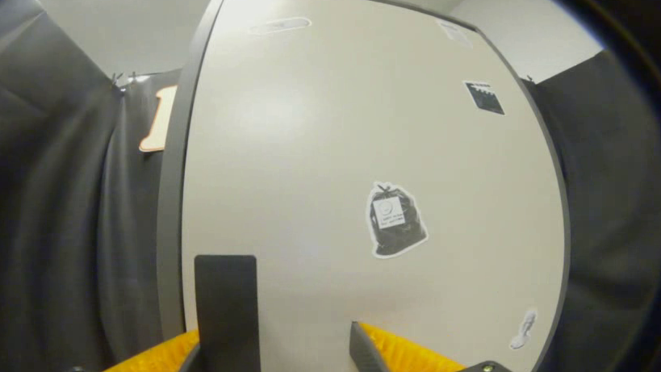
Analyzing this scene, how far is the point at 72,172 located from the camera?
18.65 inches

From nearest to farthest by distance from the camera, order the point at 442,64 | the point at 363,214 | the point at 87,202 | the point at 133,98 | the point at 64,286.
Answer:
the point at 363,214
the point at 442,64
the point at 64,286
the point at 87,202
the point at 133,98

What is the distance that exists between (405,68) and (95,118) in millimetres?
911

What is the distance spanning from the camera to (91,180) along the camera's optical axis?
1.775 feet

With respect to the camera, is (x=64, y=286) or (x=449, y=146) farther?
(x=64, y=286)

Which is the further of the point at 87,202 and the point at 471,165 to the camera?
the point at 87,202

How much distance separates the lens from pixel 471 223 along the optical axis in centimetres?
20.0

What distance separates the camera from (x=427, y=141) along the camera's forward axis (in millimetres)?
222

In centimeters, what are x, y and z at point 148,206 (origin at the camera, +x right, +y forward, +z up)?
(-48.8, 59.1, -4.7)

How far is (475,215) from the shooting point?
203 millimetres

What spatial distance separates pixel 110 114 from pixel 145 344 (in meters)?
0.883

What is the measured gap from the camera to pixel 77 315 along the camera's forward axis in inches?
14.17

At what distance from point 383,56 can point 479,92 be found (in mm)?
120

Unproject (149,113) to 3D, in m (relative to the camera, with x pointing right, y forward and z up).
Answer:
(-0.612, 0.747, 0.326)

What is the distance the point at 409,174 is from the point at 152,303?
2.115 ft

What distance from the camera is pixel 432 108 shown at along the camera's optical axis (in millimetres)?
237

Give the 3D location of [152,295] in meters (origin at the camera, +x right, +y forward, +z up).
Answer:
(-0.424, 0.479, -0.294)

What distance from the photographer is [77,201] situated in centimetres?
48.0

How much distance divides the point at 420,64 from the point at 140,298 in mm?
767

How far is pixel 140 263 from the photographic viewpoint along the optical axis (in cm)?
51.0

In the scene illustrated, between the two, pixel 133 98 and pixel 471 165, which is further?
pixel 133 98

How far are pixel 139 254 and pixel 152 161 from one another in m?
0.327

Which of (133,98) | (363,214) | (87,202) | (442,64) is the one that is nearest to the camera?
(363,214)
